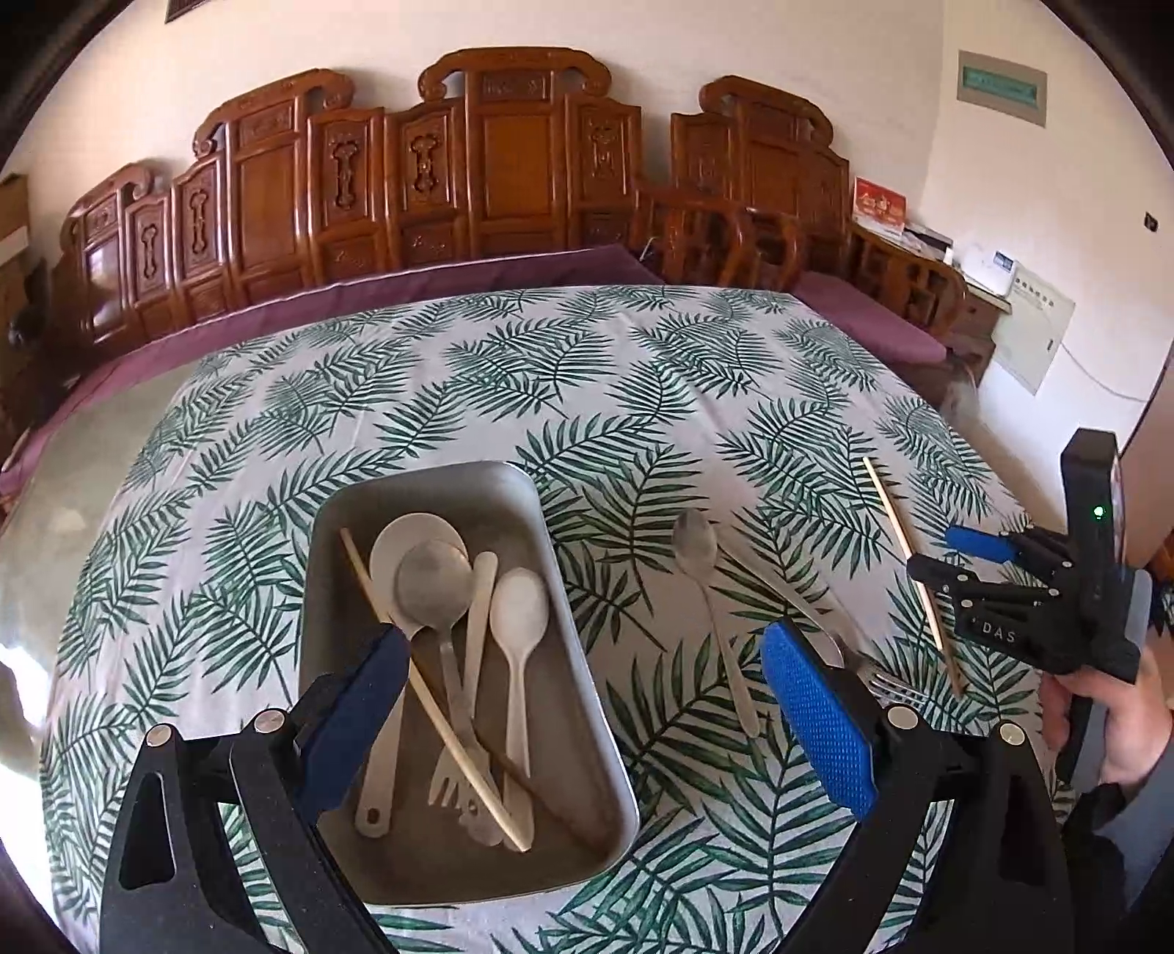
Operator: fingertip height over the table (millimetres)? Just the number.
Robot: 101
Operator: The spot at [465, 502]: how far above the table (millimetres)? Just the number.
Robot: 33
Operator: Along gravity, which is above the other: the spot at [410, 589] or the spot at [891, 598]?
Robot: spot at [410, 589]
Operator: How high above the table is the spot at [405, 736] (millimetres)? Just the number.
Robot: 18
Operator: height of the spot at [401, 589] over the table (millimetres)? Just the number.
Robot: 26
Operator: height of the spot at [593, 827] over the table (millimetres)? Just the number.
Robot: 0
